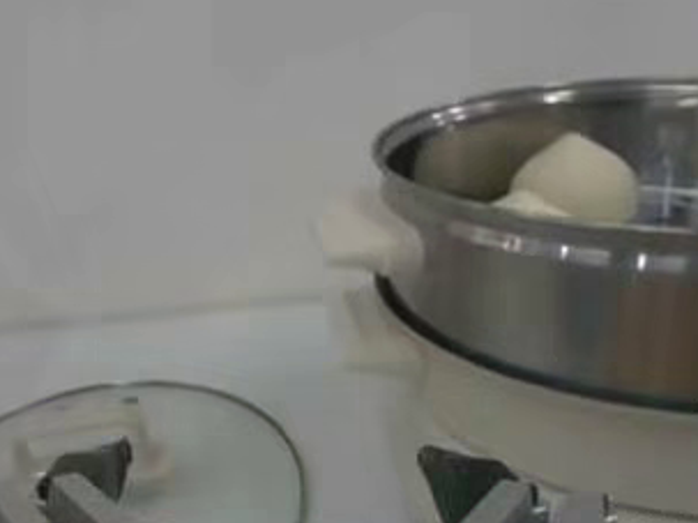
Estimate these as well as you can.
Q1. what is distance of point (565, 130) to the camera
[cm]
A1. 51.2

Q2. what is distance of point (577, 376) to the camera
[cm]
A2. 31.4

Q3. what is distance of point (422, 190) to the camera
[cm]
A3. 33.6

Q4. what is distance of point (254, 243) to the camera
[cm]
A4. 71.9

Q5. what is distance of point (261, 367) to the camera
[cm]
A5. 62.7

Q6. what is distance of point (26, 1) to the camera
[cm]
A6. 60.1

